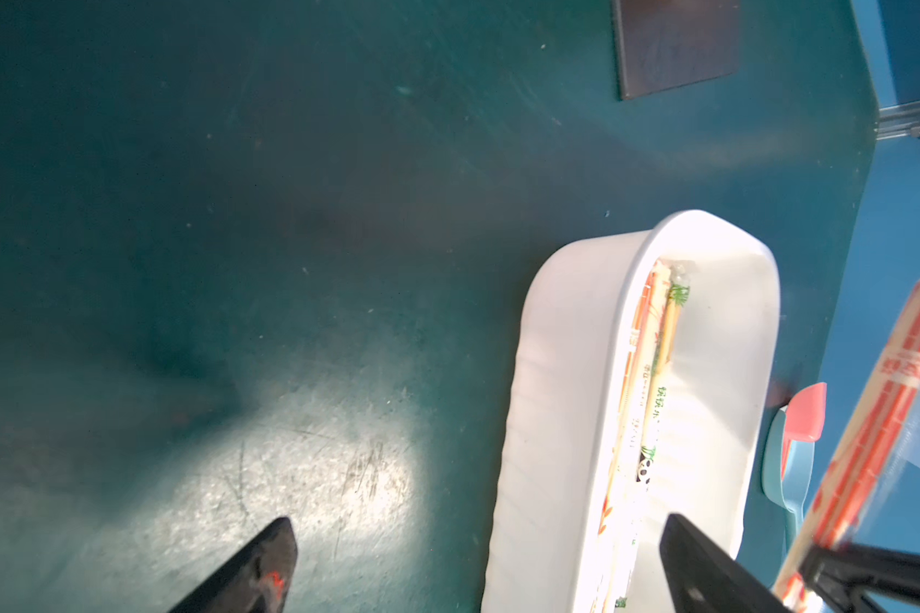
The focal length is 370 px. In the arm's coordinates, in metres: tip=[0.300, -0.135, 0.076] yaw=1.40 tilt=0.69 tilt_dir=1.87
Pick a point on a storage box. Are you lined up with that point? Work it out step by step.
Storage box: pixel (557, 382)
Going straight down, the gripper lands at: (387, 414)
Gap right in the picture ≈ 0.057 m
Gap up in the picture ≈ 0.010 m
Picture right, in the arm's axes = (cos(yaw), sin(yaw)) = (cos(1.40), sin(1.40)) = (0.170, 0.985)
Picture up, in the arm's axes = (-sin(yaw), cos(yaw)) = (-0.985, 0.170)
Move = gap right × picture right + gap up × picture up = 0.057 × (0.170, 0.985) + 0.010 × (-0.985, 0.170) = (0.000, 0.058) m
Goal = tip + move = (0.300, -0.135) + (0.000, 0.058) = (0.300, -0.077) m
Distance to move = √(0.000² + 0.058²) = 0.058 m
Lined up (within 0.02 m)? 0.058 ≥ 0.02, so no
